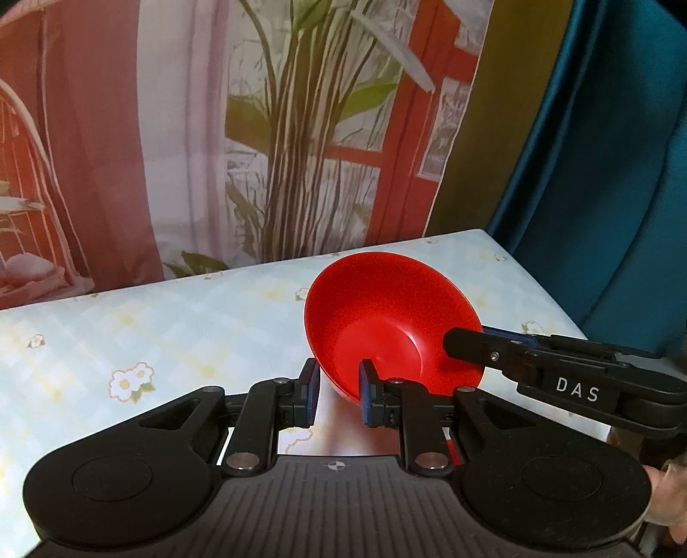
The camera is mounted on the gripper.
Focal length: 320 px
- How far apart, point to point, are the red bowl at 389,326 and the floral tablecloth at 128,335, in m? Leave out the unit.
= 0.230
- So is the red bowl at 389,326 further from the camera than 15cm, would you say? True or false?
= True
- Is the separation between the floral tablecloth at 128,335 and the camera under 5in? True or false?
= False
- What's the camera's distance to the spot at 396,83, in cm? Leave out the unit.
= 30.3
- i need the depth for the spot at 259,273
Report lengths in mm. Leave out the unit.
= 346
